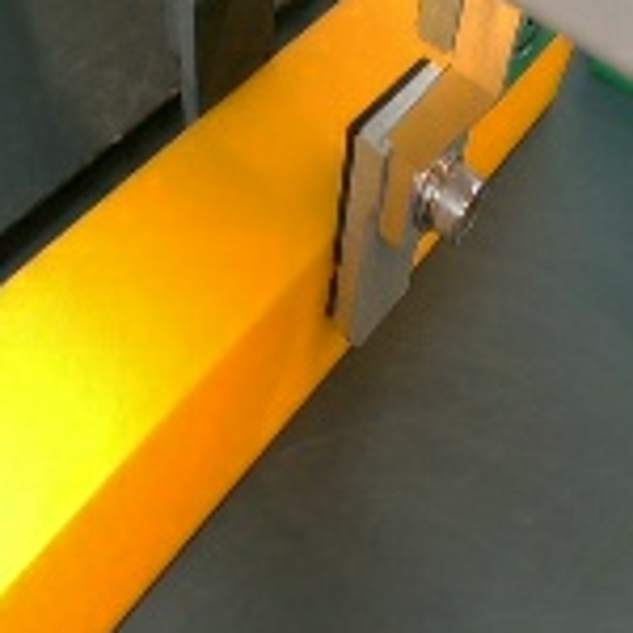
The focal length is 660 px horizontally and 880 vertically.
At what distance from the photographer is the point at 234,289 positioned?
0.382ft

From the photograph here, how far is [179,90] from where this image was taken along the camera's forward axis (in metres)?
0.195

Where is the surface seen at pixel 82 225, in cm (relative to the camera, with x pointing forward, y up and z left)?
(12.0, 1.3, 4.4)

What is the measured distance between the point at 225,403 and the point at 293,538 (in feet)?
0.102

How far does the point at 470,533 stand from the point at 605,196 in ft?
0.306

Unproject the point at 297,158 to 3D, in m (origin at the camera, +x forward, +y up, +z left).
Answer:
(0.134, 0.024, 0.004)

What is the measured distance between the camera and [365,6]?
161 mm

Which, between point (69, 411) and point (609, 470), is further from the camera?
point (609, 470)

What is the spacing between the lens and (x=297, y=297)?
0.123 metres

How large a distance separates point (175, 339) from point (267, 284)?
18 millimetres

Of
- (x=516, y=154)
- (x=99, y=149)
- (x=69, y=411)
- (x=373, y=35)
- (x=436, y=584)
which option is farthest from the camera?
(x=516, y=154)

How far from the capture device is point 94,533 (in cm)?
10.0

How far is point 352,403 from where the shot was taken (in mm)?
153

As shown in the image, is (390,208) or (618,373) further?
(618,373)

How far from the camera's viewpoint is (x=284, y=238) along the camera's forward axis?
4.86 inches

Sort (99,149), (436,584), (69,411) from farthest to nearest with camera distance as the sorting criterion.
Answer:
(99,149) → (436,584) → (69,411)

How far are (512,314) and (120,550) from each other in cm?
10.6

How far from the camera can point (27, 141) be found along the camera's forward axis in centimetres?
16.6

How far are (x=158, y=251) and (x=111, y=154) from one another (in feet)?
0.267

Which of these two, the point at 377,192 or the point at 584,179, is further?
the point at 584,179

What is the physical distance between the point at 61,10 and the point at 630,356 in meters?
0.159

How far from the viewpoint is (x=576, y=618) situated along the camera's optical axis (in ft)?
0.432

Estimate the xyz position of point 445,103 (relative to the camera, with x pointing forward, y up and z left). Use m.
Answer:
(0.109, 0.025, -0.020)
